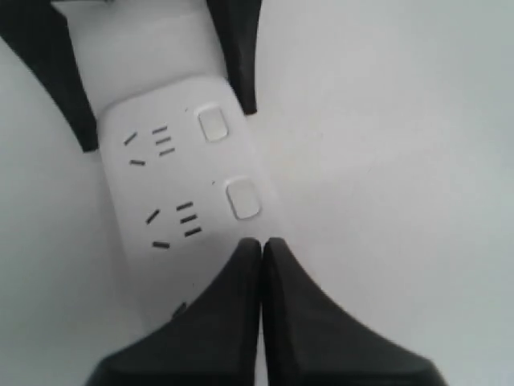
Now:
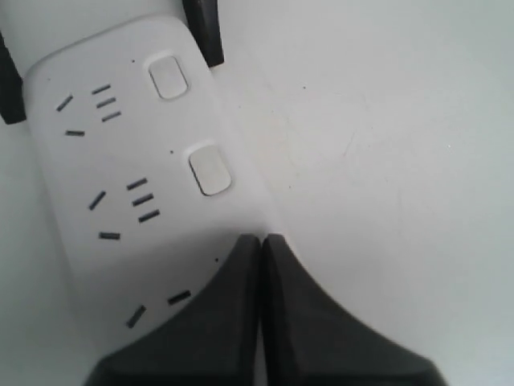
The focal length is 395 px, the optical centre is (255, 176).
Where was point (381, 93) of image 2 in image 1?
[382, 186]
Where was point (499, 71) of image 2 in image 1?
[471, 178]
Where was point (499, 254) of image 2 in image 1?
[463, 316]
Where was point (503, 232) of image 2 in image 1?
[467, 299]
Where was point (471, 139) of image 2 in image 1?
[447, 227]
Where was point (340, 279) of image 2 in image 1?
hidden
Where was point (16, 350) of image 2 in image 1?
[100, 354]
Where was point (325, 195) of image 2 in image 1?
[336, 258]
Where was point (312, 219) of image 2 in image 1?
[325, 276]
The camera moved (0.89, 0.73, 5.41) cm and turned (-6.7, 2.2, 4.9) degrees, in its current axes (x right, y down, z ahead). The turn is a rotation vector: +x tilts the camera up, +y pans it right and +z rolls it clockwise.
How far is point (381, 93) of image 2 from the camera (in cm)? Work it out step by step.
Same point in image 1: (382, 186)
Lens distortion: small
Without the rotation = (382, 186) rotated by (6.7, -2.2, -4.9) degrees = (365, 130)
Shift in y = 130 - 93 = 37 px
Pixels from centre = 130 - 176 = -46 px
Depth = (focal length × move down - pixels from centre × move ahead) / shift = (395 × 0.73 - (-46) × 5.41) / 37 = (288.35 - (-248.86)) / 37 = 537.21 / 37 = 14.5 cm
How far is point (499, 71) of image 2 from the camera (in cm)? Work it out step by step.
Same point in image 1: (471, 178)
Lens distortion: small
Without the rotation = (471, 178) rotated by (6.7, -2.2, -4.9) degrees = (451, 114)
Shift in x = 451 - 499 = -48 px
Pixels from centre = 451 - 255 = 196 px
Depth = (focal length × move right - pixels from centre × move ahead) / shift = (395 × 0.89 - 196 × 5.41) / (-48) = (351.55 - 1060.36) / (-48) = -708.81 / (-48) = 14.8 cm
